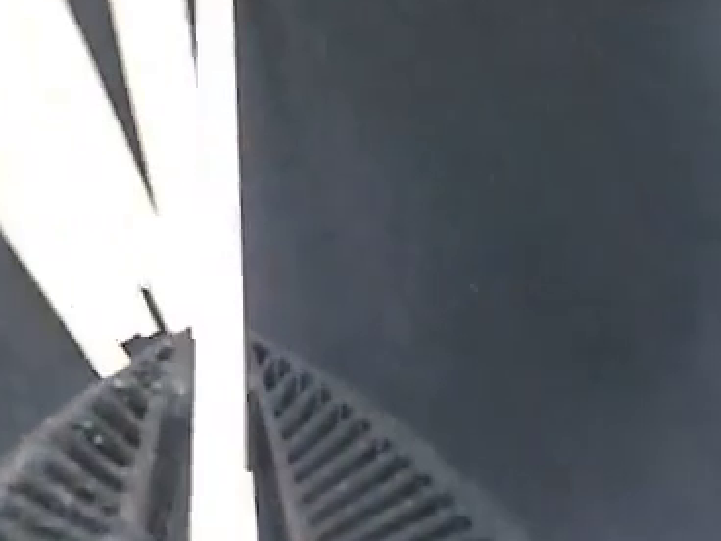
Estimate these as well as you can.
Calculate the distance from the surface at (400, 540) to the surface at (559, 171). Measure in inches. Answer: 5.7 inches
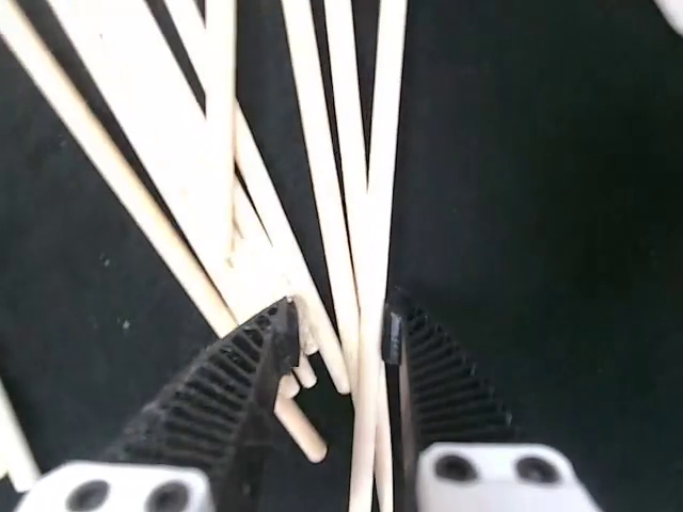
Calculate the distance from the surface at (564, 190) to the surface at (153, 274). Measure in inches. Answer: 4.2 inches
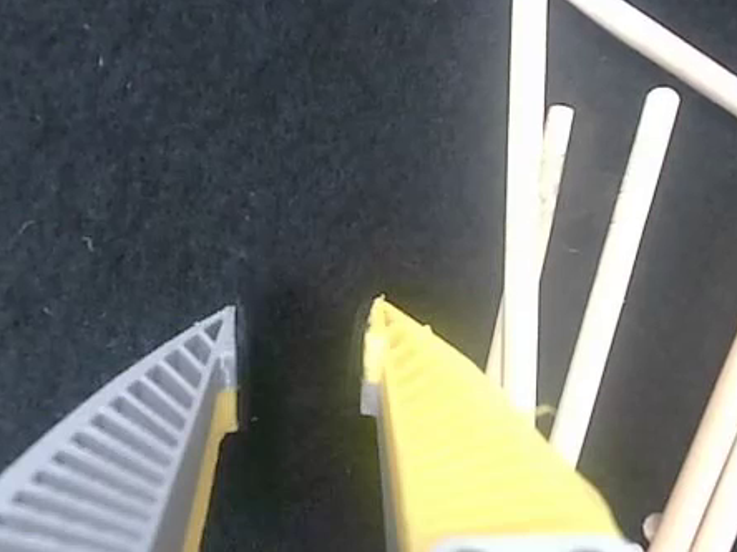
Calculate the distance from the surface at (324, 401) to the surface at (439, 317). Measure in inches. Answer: 1.0 inches
